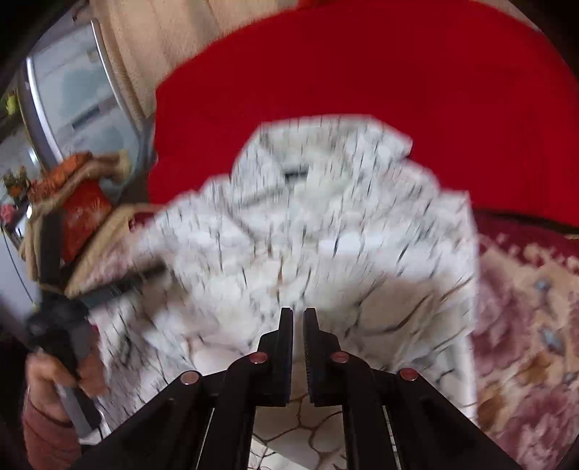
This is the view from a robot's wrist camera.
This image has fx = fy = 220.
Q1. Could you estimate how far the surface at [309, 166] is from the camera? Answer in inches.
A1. Roughly 13.8 inches.

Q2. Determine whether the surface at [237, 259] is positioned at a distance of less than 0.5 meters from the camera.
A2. yes

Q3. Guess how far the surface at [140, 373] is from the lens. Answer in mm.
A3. That's 179 millimeters.

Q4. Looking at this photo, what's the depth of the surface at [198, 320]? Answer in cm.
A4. It's roughly 20.5 centimeters from the lens.

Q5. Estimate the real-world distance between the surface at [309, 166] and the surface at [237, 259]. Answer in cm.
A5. Around 20.7 centimeters.

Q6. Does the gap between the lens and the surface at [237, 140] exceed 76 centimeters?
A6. no

